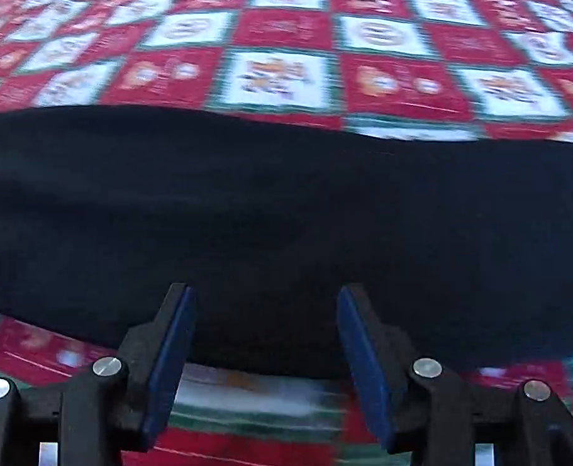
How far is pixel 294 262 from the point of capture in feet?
0.565

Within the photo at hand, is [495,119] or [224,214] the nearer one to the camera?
[224,214]

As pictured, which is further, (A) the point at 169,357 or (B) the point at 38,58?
(B) the point at 38,58

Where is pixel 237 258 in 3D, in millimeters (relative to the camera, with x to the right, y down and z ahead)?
(-22, 12, 177)

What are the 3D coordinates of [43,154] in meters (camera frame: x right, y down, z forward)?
(-0.166, -0.050, 0.224)

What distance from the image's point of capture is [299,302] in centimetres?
16.2

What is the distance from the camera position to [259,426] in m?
0.138

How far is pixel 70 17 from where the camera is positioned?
42.3 cm

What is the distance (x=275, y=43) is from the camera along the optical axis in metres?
0.313

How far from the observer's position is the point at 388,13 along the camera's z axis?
1.200ft

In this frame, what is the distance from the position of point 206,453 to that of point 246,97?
22.3 cm

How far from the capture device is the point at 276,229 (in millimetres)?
183

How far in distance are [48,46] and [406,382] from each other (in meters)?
0.502

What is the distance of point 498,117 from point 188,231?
219mm

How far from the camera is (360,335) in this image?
0.316 ft

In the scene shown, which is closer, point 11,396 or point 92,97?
point 11,396

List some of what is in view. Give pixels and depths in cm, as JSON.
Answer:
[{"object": "black pants", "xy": [260, 217], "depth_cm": 18.7}]

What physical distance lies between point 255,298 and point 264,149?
0.087 m
